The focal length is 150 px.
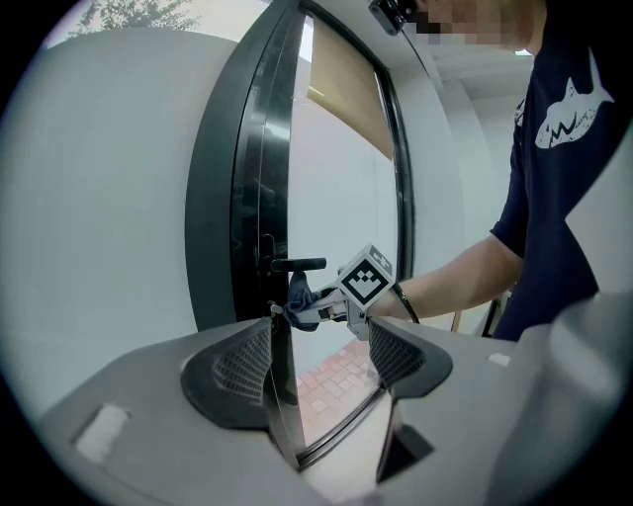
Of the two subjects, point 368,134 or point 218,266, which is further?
point 368,134

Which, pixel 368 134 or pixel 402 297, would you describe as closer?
pixel 402 297

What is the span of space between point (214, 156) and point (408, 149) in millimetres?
1056

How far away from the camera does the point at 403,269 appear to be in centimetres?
81.0

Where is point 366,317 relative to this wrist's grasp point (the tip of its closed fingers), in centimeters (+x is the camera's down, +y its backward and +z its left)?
(5.5, -11.2, -7.0)

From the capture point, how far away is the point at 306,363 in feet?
1.266

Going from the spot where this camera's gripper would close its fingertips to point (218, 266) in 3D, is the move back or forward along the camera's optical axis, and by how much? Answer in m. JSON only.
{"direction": "forward", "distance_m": 0.082}

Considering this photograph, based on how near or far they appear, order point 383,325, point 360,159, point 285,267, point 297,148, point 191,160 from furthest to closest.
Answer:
point 360,159 → point 297,148 → point 285,267 → point 191,160 → point 383,325

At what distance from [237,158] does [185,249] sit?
0.536 feet

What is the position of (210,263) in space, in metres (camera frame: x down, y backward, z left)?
(0.018, -0.184, 0.152)

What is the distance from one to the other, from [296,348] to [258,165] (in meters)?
0.438

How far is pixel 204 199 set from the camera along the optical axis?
0.567ft

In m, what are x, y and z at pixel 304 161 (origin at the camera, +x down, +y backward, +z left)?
(-0.233, -0.356, 0.036)

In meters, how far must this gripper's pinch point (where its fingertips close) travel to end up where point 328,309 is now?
0.143

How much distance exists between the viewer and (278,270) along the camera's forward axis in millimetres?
266

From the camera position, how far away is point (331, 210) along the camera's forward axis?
0.431 m

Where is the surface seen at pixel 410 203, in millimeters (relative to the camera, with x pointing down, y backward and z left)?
(-278, -772, -544)

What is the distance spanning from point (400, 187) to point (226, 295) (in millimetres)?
940

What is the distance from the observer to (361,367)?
3.760ft

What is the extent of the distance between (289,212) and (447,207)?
0.855m

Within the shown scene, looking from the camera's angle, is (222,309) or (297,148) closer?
(222,309)

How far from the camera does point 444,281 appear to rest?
7.67 inches

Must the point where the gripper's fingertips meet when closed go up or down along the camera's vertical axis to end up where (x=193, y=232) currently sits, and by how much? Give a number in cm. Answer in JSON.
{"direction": "up", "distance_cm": 7.7}

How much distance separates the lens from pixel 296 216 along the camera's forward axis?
351 mm

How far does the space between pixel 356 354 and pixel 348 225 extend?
1.311m

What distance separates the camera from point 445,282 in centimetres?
19.4

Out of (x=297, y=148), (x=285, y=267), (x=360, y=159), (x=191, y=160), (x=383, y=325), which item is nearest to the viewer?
(x=383, y=325)
